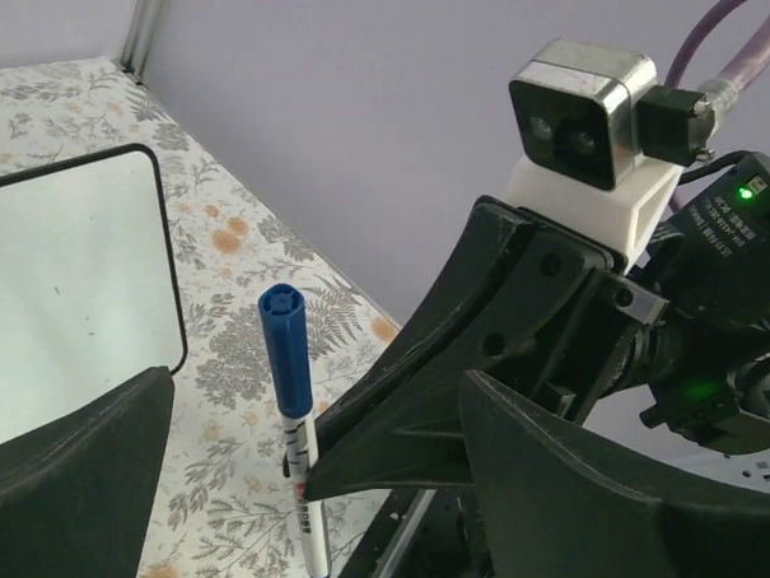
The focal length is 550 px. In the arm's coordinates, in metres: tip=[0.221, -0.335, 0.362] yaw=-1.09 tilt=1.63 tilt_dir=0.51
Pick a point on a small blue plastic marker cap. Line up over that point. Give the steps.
Small blue plastic marker cap: at (280, 299)
Spot straight below the gripper: (296, 404)
Gap right in the image ~ -0.015 m
Gap up in the image ~ 0.016 m
Image right, in the arm's axes = (cos(yaw), sin(yaw)) = (cos(-1.09), sin(-1.09)) = (0.462, -0.887)
Image up, in the arm's axes = (-sin(yaw), cos(yaw)) = (0.887, 0.462)
Move = gap right * image right + gap up * image up = -0.015 * (0.462, -0.887) + 0.016 * (0.887, 0.462) = (0.007, 0.021) m
Goal = tip + move = (0.221, -0.335) + (0.007, 0.021) = (0.228, -0.314) m
Distance to move = sqrt(0.007**2 + 0.021**2) = 0.022 m
Already lined up (within 0.02 m)? 0.022 >= 0.02, so no
